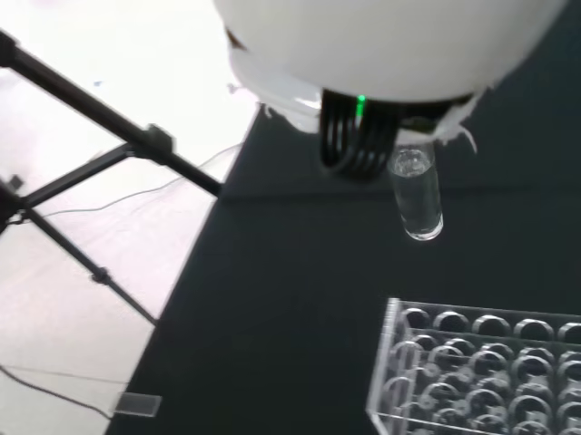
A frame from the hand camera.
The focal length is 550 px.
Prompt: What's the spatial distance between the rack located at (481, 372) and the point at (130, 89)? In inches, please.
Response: around 85.0 inches

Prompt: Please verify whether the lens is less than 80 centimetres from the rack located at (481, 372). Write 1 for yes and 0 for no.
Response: 1

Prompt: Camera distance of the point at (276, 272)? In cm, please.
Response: around 53.1 centimetres

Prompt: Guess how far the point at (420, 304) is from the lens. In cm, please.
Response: around 44.1 centimetres

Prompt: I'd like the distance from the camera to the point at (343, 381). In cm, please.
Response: around 43.3 centimetres

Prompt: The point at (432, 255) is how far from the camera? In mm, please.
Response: around 484 millimetres

